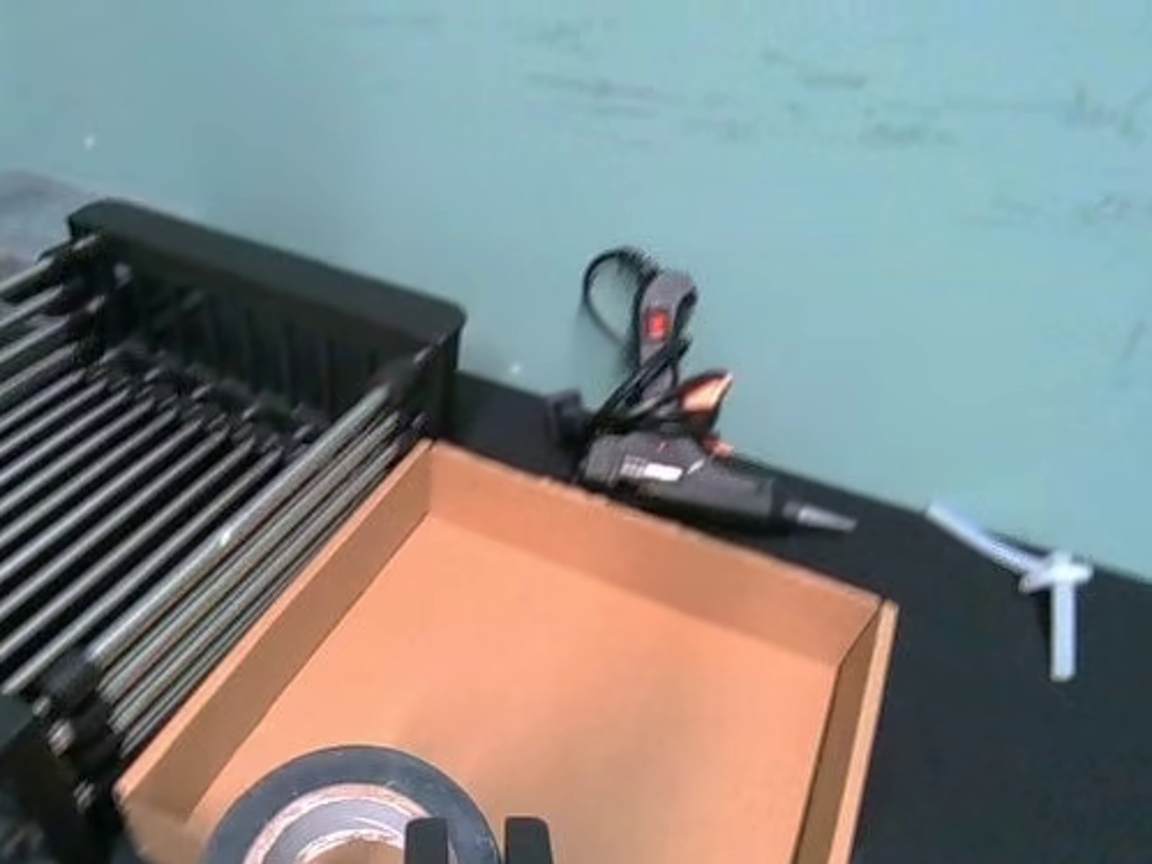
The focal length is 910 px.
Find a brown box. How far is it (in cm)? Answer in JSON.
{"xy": [631, 680], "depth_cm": 35.7}
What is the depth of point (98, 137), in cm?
54.6
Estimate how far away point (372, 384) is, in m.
0.361
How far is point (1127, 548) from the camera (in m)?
0.404
